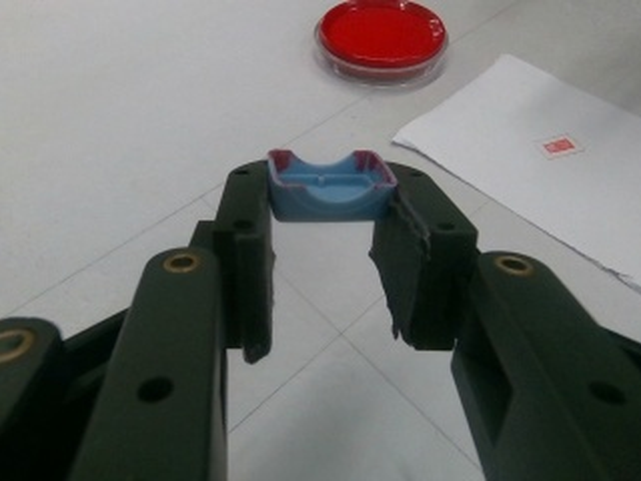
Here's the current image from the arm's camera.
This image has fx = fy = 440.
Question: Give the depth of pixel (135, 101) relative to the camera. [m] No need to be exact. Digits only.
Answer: 0.24

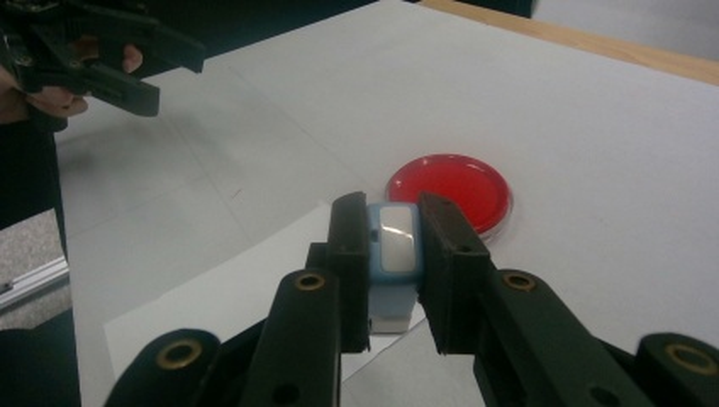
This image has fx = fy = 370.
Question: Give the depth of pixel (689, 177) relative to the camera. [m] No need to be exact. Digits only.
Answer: 0.24

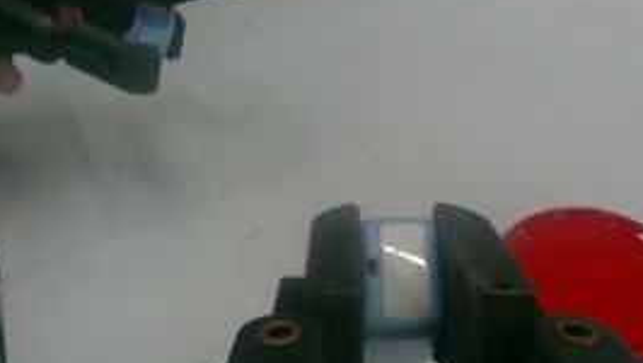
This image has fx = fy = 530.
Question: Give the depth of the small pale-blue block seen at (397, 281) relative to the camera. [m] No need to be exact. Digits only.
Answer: 0.08

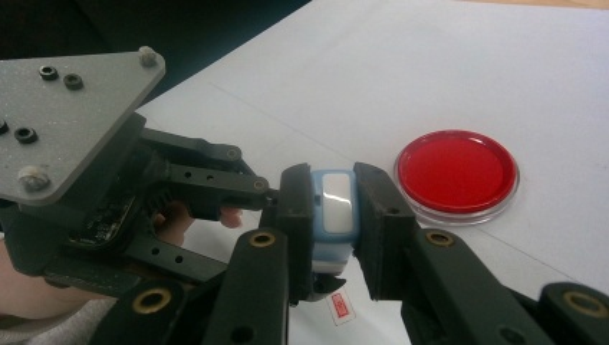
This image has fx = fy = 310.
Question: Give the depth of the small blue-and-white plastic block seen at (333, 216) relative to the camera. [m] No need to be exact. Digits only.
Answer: 0.09

